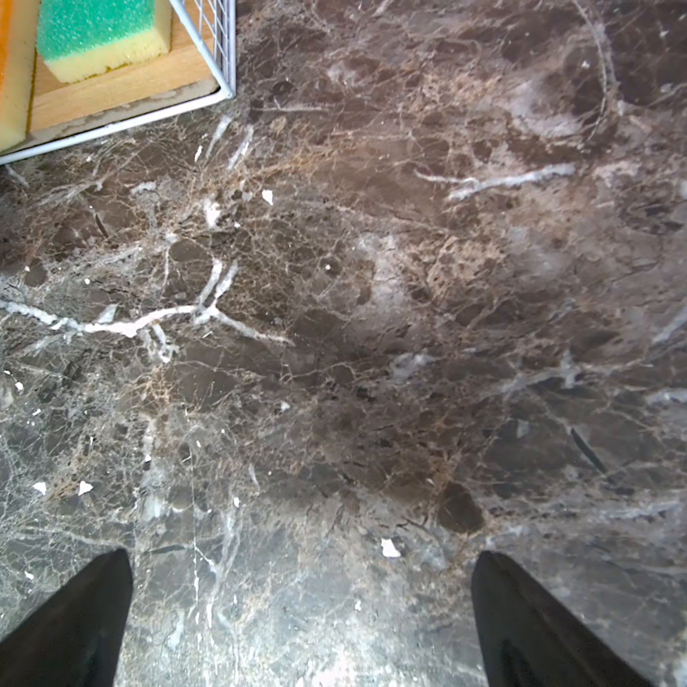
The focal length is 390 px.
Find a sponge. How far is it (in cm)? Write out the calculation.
Location: (98, 36)
Edges: (37, 41), (169, 41)
Apparent size = 169 - 37 = 132 px
True size ≈ 7.2 cm
Distance = focal length · true size / apparent size = 390 · 7.2 / 132 = 21.3 cm
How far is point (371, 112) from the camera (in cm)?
18.3
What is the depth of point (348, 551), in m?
0.16
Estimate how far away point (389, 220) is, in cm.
17.3
